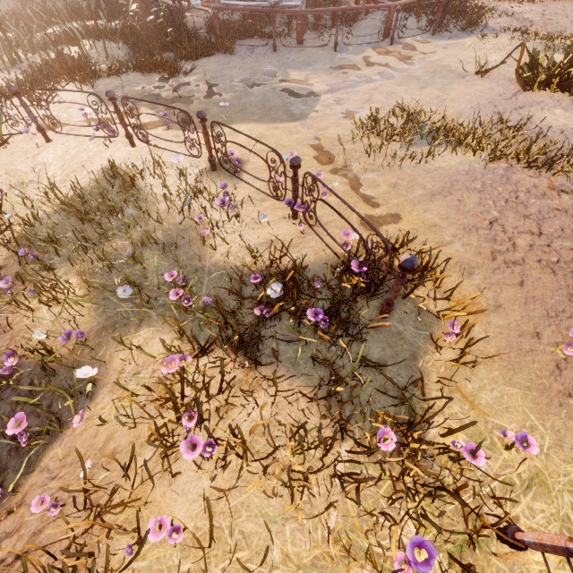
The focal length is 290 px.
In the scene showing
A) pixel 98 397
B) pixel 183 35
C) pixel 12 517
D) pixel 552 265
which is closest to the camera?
pixel 12 517

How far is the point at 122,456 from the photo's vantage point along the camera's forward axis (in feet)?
8.75

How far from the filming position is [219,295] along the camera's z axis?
3600 millimetres

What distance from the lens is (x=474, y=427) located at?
2.59m

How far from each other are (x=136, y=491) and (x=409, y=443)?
7.37 feet

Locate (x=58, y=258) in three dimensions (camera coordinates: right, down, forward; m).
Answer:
(-3.45, -0.43, 4.33)

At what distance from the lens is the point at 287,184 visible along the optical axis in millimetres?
4910

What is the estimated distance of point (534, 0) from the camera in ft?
39.1

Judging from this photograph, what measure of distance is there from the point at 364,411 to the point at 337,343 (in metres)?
0.73

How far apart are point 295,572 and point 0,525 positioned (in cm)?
247

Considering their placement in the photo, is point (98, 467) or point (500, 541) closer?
point (500, 541)

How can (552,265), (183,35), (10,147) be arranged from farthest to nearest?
(183,35), (10,147), (552,265)

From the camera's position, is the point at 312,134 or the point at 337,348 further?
the point at 312,134

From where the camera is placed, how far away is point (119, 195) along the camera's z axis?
194 inches

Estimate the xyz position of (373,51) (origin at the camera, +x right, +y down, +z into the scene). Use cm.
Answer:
(286, -770, 938)

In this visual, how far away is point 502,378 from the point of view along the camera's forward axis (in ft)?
9.33

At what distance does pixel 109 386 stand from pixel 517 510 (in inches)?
154

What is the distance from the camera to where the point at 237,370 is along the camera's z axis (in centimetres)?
299

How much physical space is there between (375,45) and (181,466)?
12839 millimetres

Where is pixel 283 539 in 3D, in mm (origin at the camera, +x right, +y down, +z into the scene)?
(-23, 1891, 2143)

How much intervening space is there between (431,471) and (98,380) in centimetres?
344

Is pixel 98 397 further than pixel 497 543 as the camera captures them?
Yes

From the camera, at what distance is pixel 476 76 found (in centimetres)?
758
